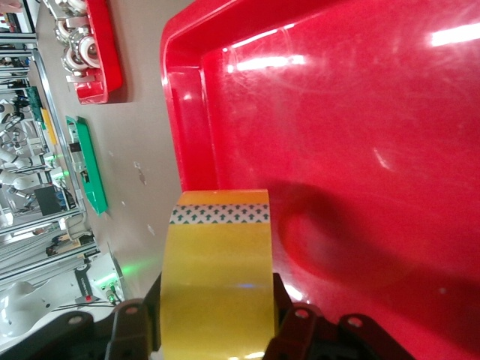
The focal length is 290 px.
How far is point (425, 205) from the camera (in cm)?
13.0
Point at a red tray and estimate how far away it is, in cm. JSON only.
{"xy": [339, 106], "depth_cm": 15.3}
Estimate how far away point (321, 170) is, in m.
0.174
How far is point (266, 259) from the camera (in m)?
0.113
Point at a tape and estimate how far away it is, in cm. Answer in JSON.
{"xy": [217, 283], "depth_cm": 11.0}
